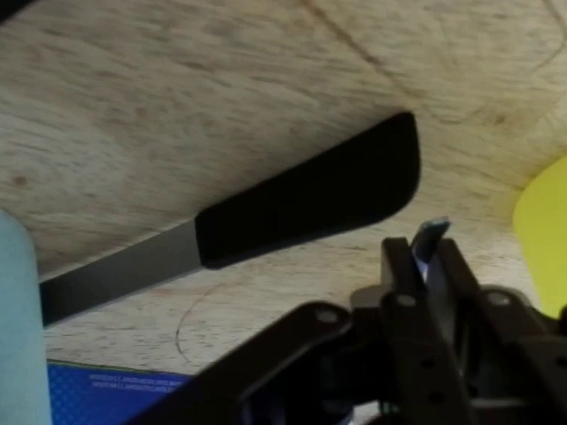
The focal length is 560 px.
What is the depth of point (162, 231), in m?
0.169
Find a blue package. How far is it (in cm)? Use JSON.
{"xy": [98, 395], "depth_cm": 22.4}
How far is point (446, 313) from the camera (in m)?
0.139
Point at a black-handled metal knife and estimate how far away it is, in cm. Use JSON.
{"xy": [349, 187], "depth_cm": 15.2}
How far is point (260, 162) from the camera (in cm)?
15.4
